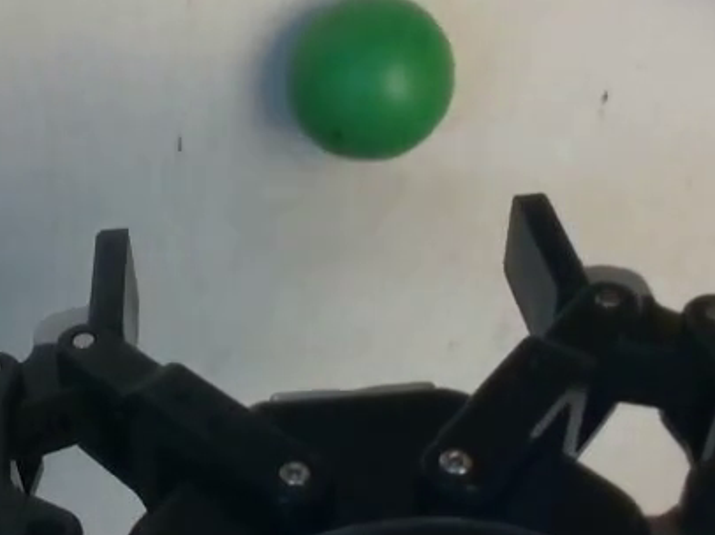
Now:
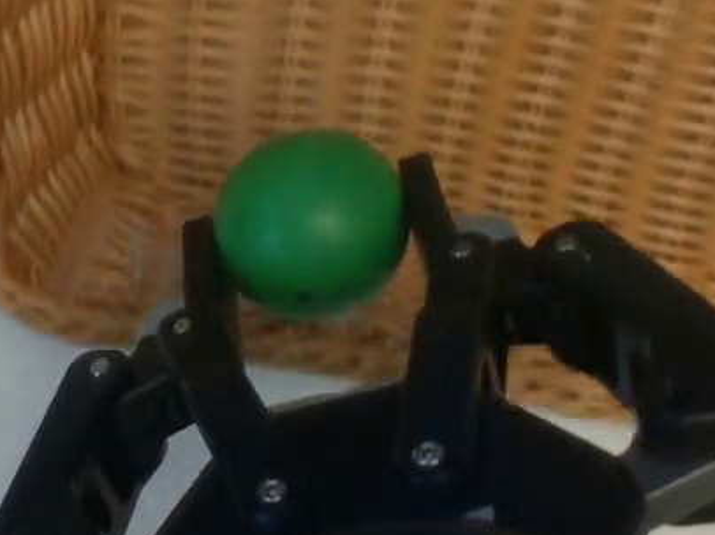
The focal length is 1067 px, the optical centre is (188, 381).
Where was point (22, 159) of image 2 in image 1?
out of view
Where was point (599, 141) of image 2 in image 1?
out of view
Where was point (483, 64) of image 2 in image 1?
out of view
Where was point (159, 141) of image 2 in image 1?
out of view
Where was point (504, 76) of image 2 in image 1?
out of view
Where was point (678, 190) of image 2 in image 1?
out of view
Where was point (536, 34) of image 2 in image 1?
out of view
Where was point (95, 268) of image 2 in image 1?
out of view
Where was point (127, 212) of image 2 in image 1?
out of view
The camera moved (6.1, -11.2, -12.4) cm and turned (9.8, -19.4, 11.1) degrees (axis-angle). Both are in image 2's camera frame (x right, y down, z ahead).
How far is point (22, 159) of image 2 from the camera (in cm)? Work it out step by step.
In image 1: out of view, so can't triangulate
Depth by eye ≈ 30.7 cm
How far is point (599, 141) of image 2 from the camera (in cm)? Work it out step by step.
In image 1: out of view, so can't triangulate
Depth by eye ≈ 31.8 cm
